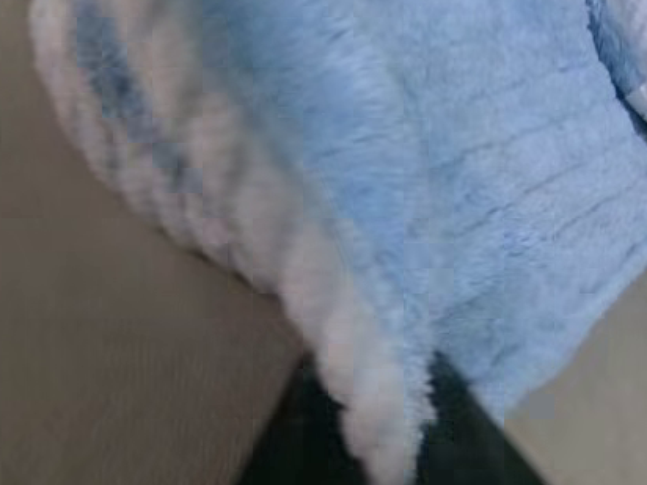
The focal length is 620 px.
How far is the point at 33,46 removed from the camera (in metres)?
0.091

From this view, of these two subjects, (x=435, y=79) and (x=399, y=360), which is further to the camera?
(x=435, y=79)

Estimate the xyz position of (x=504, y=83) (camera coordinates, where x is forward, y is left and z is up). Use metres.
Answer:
(0.128, -0.036, 0.032)

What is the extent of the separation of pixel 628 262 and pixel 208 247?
101 mm

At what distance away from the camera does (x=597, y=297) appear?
130 mm

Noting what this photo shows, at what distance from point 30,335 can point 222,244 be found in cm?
2.9

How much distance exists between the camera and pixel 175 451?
0.283ft

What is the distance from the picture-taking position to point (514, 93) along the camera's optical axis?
0.129m

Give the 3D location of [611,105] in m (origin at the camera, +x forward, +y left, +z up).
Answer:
(0.155, -0.070, 0.033)

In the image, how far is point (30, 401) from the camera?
8.0cm

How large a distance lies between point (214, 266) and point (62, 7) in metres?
0.041

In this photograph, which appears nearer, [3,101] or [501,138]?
[3,101]

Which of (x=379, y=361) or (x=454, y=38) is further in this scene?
(x=454, y=38)

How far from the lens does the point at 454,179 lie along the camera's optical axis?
0.356 feet

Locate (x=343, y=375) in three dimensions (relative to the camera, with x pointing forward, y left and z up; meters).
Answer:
(0.069, -0.002, -0.015)

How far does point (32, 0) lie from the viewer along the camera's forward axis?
0.307ft

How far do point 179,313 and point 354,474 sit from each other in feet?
0.135

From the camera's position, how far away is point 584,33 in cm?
15.5

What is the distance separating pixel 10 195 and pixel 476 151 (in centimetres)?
7.8

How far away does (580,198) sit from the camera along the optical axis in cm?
13.4

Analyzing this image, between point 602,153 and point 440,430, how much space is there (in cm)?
10.4
